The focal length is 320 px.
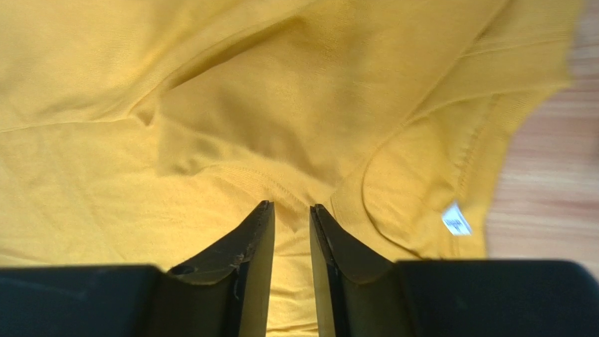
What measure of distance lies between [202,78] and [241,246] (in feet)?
0.372

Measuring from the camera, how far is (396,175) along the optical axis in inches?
7.77

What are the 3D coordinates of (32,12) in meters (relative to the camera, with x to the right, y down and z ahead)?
(-0.144, -0.084, 0.168)

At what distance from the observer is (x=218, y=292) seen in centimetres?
5.3

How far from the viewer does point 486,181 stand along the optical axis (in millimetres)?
190

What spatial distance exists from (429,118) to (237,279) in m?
0.142

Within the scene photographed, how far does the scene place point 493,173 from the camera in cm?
18.7

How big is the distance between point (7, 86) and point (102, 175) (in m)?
0.077

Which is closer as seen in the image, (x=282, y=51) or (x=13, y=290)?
(x=13, y=290)

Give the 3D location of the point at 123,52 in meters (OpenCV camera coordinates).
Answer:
(-0.098, -0.064, 0.175)

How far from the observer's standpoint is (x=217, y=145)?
0.180 m

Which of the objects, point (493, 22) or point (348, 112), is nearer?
point (493, 22)

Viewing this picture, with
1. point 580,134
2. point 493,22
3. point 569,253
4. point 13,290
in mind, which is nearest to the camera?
point 13,290

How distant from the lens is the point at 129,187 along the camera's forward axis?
234 millimetres

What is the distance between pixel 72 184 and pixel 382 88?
236mm

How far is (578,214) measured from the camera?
196 mm

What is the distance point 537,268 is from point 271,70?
6.09 inches

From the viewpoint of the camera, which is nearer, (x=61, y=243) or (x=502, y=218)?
(x=502, y=218)

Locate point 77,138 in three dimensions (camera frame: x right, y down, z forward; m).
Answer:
(-0.152, -0.020, 0.213)

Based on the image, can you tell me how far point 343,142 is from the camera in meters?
0.189

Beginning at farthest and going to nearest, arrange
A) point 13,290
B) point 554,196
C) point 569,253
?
point 569,253
point 554,196
point 13,290

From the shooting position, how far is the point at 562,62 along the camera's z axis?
0.495 feet

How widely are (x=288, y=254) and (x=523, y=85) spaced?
0.609 feet
